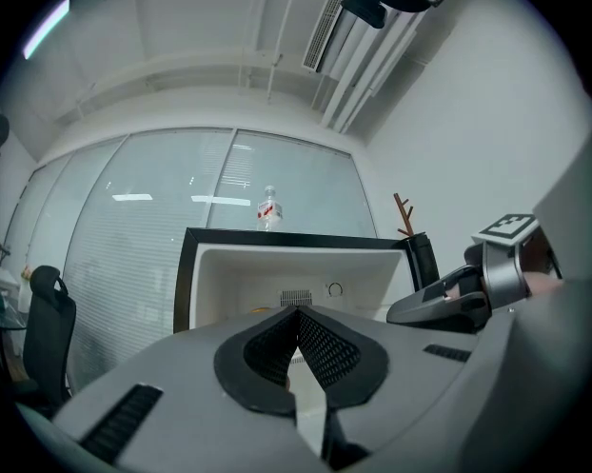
What's the depth of pixel [388, 255] in this frame, in centimeters?
Answer:
25.5
Pixel [350, 259] to pixel [318, 173], how far, in centimeters?
Answer:
91.4
From where this photo was taken, how far away is pixel [342, 194], in centimeters?
Answer:
99.4
Estimate how far from the lens pixel [350, 259] is. Use centimeters.
Answer:
25.0
the depth at pixel [320, 203], in centimeters?
Answer:
90.7
Work out how much farther pixel [294, 123] lies from the camera than pixel [318, 173] does. Use centimeters.
Answer:
16.9
the depth at pixel [240, 107], in centimeters?
Answer:
110.1
